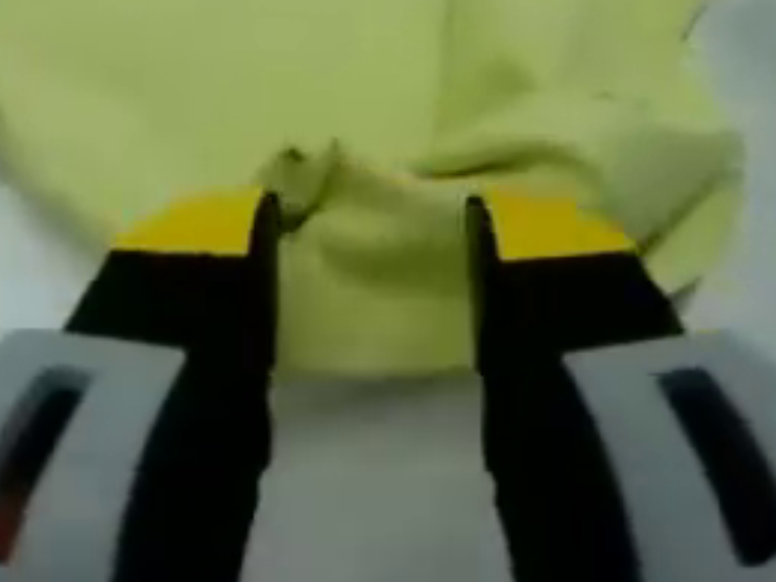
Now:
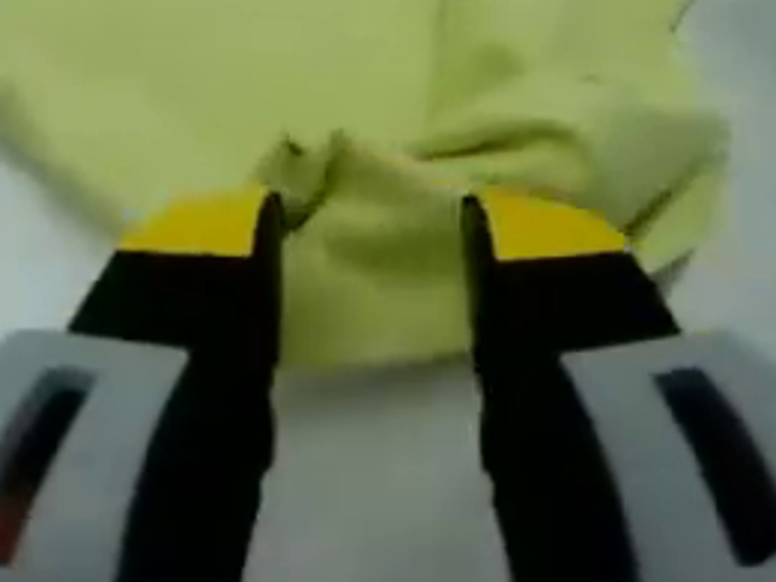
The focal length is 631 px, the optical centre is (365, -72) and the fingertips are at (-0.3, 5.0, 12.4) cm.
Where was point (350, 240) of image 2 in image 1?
[351, 251]
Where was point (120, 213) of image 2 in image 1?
[110, 233]
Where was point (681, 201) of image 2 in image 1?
[694, 219]
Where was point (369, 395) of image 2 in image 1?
[370, 408]
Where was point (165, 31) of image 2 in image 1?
[161, 41]
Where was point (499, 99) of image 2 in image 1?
[509, 118]
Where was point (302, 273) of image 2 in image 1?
[299, 277]
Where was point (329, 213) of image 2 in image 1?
[328, 220]
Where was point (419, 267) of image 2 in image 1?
[422, 280]
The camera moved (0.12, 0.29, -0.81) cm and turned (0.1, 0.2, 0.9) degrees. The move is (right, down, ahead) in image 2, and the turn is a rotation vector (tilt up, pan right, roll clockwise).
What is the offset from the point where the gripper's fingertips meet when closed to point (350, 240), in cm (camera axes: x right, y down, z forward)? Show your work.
Match in image 1: (351, 251)
Lens distortion: too large to triangulate
Depth ≈ 13.7 cm
Right of the camera ≈ -0.4 cm
Down from the camera ≈ 7.4 cm
Offset = (right, down, depth) - fingertips = (-0.4, 7.4, 13.7) - (-0.3, 5.0, 12.4) = (-0.1, 2.4, 1.3) cm
Between the fingers? no
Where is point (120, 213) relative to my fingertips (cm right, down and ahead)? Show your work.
Match in image 1: (110, 233)
Lens distortion: too large to triangulate
Depth ≈ 13.8 cm
Right of the camera ≈ -6.1 cm
Down from the camera ≈ 7.2 cm
Offset = (right, down, depth) - fingertips = (-6.1, 7.2, 13.8) - (-0.3, 5.0, 12.4) = (-5.8, 2.2, 1.4) cm
Between the fingers? no
